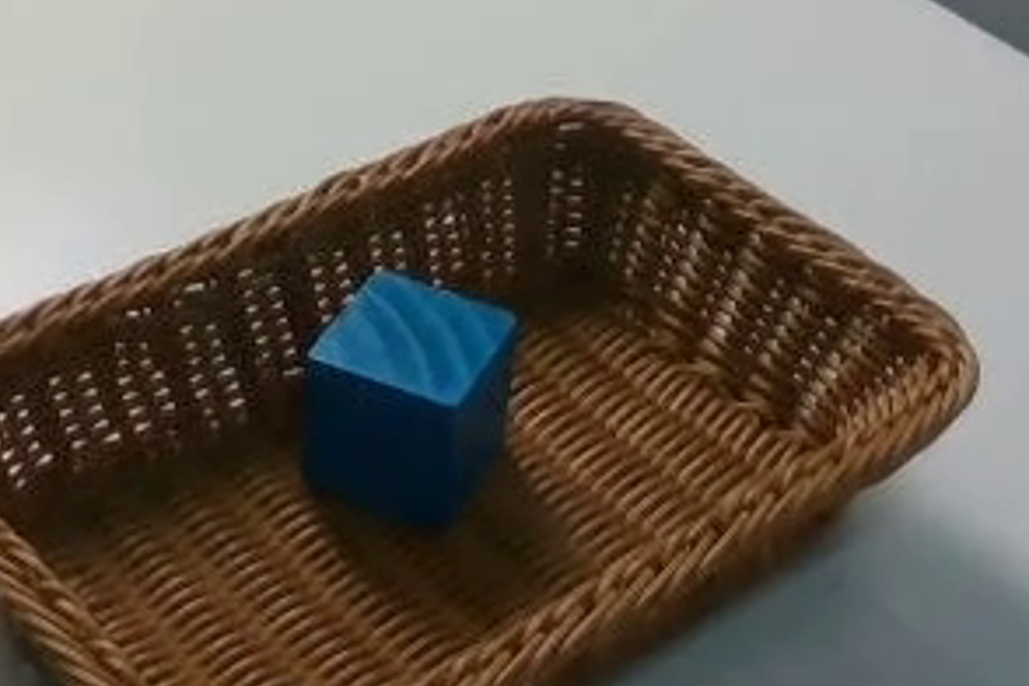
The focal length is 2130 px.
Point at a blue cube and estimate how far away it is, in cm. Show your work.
Position in the image: (411, 365)
Edges: (371, 508), (441, 292)
Size in pixels = √((441 − 371)² + (508 − 292)²) = 227 px
True size ≈ 7.1 cm
Depth = focal length × true size ÷ size in pixels = 2130 × 7.1 ÷ 227 = 66.6 cm
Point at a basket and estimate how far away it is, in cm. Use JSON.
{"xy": [722, 369], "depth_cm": 72.2}
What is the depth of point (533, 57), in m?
0.906
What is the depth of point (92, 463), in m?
0.663
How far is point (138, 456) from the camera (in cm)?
67.3
